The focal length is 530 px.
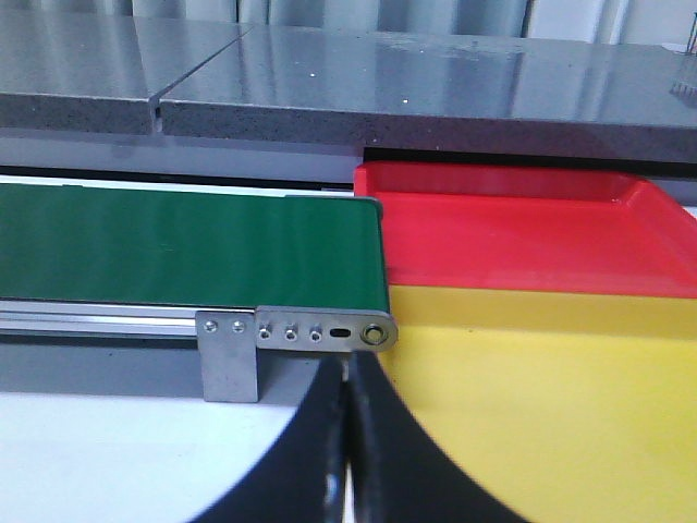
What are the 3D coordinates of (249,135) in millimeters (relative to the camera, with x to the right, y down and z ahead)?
(-103, -123, 582)

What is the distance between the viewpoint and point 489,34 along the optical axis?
1160 mm

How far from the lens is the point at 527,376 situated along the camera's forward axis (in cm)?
35.9

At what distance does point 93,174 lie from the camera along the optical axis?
62.2 cm

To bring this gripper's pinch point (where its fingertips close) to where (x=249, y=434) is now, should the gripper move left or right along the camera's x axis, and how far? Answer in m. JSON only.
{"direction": "left", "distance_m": 0.058}

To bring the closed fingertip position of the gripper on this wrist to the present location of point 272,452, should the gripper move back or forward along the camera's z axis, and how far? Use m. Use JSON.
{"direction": "back", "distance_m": 0.040}

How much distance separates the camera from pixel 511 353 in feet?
1.24

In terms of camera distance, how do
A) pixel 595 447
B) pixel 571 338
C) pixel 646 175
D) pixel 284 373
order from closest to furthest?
pixel 595 447 → pixel 284 373 → pixel 571 338 → pixel 646 175

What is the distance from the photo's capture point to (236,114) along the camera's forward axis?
57.0cm

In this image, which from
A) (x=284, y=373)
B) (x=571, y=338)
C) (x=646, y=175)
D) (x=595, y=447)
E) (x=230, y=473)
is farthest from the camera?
(x=646, y=175)

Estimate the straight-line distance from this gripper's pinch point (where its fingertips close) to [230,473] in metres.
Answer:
0.20

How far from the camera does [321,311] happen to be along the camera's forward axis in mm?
302

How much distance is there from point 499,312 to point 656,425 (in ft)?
0.39

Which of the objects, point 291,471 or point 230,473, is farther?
point 230,473

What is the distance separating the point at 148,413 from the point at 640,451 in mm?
288

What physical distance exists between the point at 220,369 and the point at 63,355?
0.12 meters

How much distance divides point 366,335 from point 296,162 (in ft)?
1.12

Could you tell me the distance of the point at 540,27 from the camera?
43.70 inches

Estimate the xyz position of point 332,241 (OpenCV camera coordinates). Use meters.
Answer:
(-0.009, -0.005, 0.375)

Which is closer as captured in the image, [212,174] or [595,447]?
[595,447]

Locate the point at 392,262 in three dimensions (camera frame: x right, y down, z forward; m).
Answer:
(0.043, 0.012, 0.482)

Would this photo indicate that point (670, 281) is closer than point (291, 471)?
No

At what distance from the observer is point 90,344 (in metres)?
0.38

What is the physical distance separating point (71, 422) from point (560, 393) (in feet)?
0.98

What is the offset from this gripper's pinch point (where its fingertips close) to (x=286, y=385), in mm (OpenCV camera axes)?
(-41, 56, 232)

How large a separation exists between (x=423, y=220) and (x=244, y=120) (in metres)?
0.22

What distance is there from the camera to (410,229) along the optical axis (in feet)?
1.76
